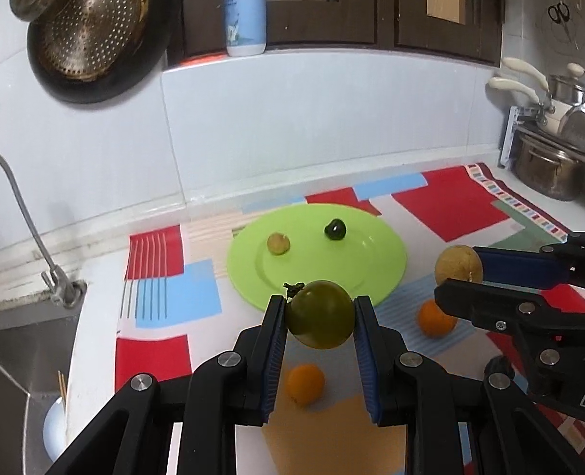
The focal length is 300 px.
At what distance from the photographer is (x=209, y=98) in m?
0.371

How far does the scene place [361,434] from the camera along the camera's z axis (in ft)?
0.647

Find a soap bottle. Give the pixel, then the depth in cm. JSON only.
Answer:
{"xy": [245, 3], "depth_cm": 30.9}

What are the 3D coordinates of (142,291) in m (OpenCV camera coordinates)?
(-0.192, 0.069, 0.340)

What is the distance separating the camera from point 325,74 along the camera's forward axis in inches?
15.72

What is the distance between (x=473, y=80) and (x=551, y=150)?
0.228 m

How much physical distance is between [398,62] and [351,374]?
47.2cm

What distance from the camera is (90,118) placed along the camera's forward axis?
323mm

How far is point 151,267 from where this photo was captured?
38.0cm

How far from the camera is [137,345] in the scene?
0.894ft

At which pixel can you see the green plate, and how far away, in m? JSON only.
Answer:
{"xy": [371, 272], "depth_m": 0.341}

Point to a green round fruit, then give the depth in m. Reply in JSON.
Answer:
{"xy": [321, 314], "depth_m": 0.106}

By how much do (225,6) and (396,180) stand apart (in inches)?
16.55

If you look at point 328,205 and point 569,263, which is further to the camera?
point 328,205

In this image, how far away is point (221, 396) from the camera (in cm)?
6.7

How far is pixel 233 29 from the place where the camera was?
1.096 feet

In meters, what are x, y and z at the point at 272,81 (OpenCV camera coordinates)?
(-0.033, -0.224, 0.384)

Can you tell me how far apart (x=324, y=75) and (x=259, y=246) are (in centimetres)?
27.3

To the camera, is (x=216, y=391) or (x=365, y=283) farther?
(x=365, y=283)
